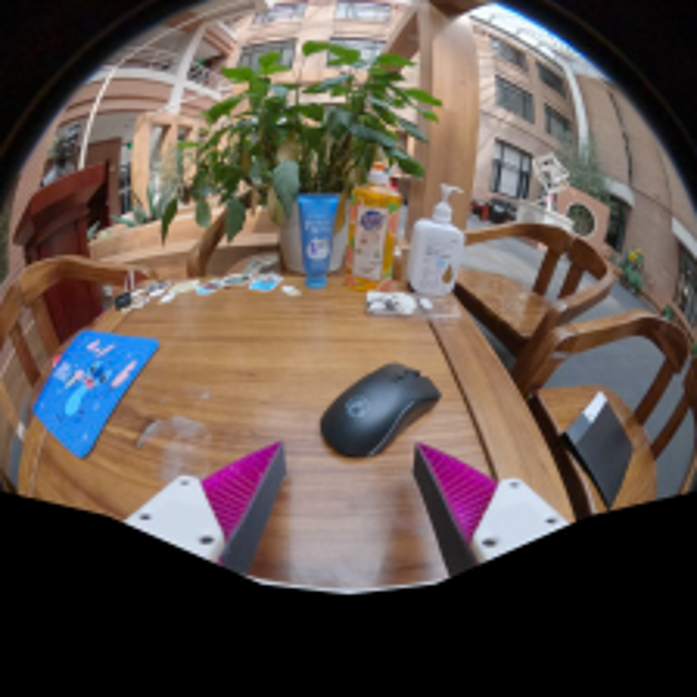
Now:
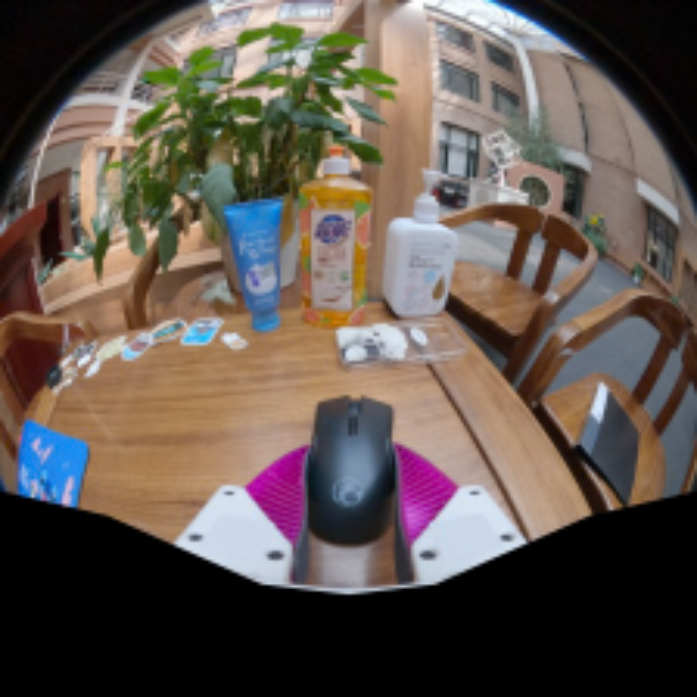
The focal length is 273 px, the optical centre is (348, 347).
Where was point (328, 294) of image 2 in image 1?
[364, 266]
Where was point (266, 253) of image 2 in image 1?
[323, 231]
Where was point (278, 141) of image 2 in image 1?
[337, 147]
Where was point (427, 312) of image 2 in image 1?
[438, 292]
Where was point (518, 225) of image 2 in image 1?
[547, 244]
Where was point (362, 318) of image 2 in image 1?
[387, 288]
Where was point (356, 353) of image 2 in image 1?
[378, 306]
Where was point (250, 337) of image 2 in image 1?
[303, 290]
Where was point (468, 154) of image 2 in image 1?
[520, 174]
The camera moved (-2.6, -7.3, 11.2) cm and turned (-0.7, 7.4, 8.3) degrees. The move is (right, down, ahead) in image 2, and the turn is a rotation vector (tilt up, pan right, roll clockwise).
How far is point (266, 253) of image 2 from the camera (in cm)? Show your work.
Same point in image 1: (323, 231)
Lens distortion: too large to triangulate
Depth by eye ≈ 28.7 cm
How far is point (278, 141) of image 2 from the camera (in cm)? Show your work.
Same point in image 1: (337, 147)
Lens distortion: too large to triangulate
Depth by eye ≈ 50.3 cm
